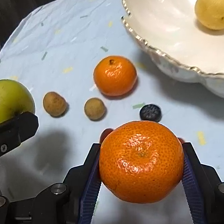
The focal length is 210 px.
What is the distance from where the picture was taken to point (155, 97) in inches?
8.66

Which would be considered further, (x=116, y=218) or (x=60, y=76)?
(x=60, y=76)

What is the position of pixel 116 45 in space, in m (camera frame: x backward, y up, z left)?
(-0.287, 0.094, -0.005)

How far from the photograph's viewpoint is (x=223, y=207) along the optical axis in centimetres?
6.4

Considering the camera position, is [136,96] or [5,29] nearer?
[136,96]

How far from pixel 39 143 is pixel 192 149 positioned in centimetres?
17.0

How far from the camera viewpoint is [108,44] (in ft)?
0.959

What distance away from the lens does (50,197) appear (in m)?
0.074

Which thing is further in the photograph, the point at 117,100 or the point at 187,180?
the point at 117,100

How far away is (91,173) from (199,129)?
12.9 cm

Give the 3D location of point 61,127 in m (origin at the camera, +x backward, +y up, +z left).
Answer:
(-0.227, -0.017, 0.055)

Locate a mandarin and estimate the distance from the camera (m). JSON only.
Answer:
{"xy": [141, 162], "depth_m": 0.092}

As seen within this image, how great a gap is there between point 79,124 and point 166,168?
0.478 ft

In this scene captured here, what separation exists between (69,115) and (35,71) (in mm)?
110

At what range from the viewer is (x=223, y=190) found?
0.227 feet

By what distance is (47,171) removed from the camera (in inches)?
7.83

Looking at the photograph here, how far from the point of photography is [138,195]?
0.093 metres

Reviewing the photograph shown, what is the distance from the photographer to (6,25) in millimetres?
537
